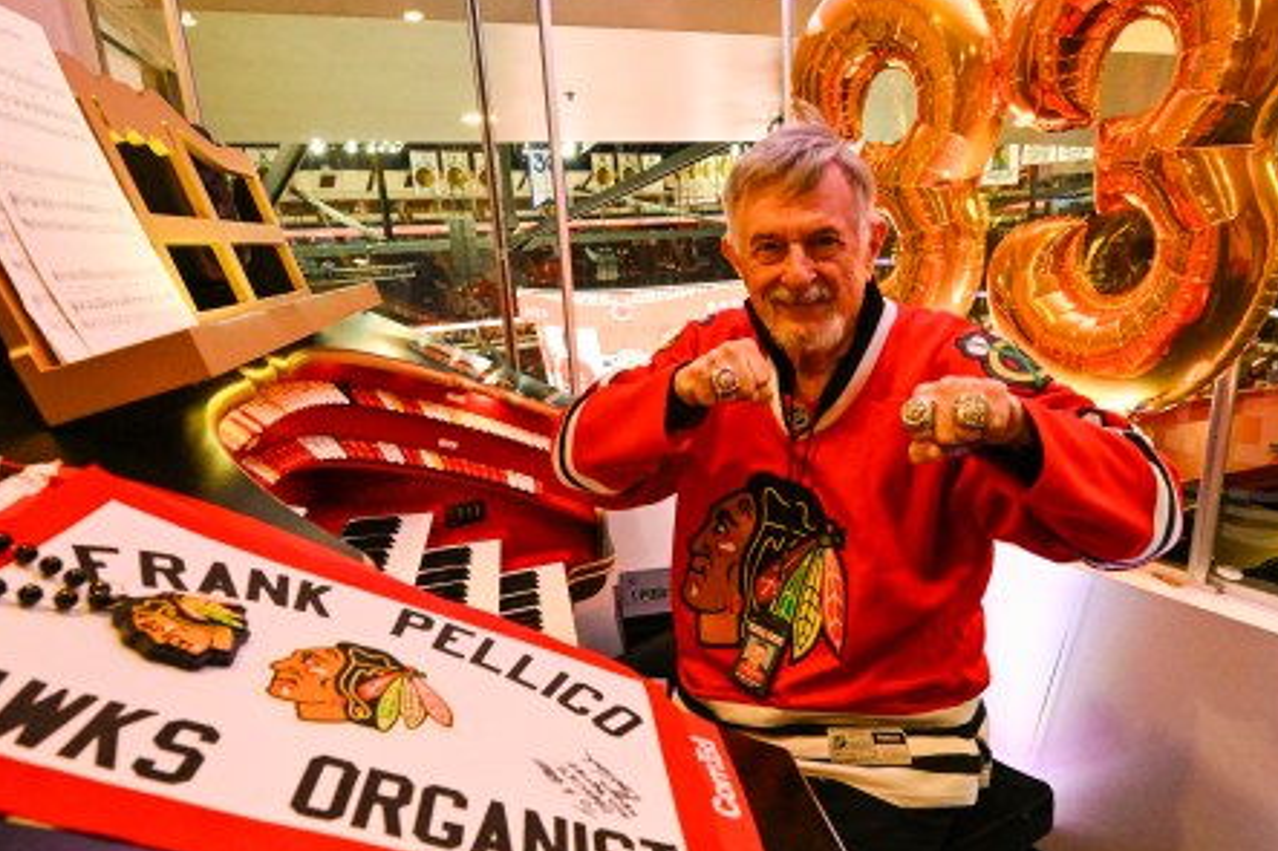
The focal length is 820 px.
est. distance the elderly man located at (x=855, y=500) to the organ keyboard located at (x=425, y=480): 0.513 meters.
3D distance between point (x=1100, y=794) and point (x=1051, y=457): 0.811 meters.
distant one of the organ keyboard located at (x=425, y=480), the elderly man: The organ keyboard.
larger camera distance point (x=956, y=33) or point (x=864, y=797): Point (x=956, y=33).
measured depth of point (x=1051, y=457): 0.737 meters.
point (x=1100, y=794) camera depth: 1.234 meters.
